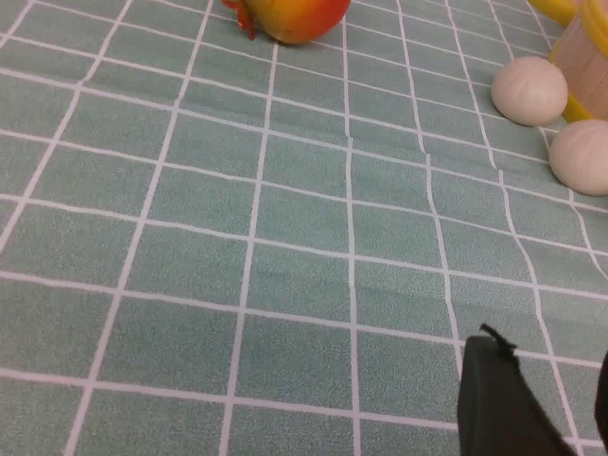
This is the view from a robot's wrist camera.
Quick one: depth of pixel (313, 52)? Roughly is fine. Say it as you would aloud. Three hundred eighty-eight millimetres
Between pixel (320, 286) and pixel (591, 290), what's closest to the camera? Pixel (320, 286)
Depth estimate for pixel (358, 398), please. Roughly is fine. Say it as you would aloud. Two hundred seventeen millimetres
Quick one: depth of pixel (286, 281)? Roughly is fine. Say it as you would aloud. Two hundred forty-seven millimetres
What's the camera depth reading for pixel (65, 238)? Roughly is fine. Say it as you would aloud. Two hundred thirty-four millimetres
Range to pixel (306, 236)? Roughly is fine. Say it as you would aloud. Two hundred sixty-nine millimetres
